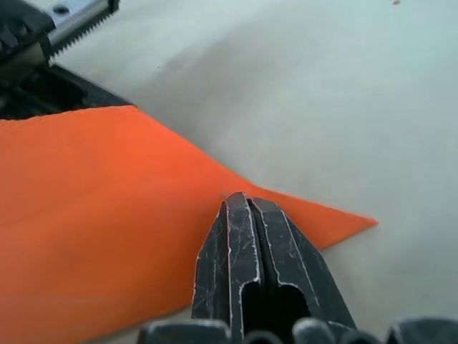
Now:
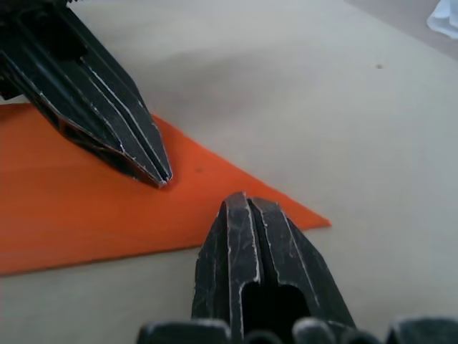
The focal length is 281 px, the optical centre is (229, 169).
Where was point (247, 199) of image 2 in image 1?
on the gripper
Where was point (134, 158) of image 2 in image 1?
moved
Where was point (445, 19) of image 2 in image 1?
out of view
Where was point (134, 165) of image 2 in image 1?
moved
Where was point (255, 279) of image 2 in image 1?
on the gripper
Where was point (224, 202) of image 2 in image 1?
on the gripper
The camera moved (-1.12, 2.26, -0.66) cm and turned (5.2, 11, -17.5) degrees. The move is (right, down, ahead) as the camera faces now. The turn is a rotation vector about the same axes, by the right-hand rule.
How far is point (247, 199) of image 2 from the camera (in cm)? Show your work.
Same point in image 1: it moves with the camera, so can't triangulate
Estimated depth: about 8.4 cm
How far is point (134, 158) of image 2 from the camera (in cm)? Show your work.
Same point in image 1: it moved, so can't triangulate
Estimated depth: about 9.9 cm
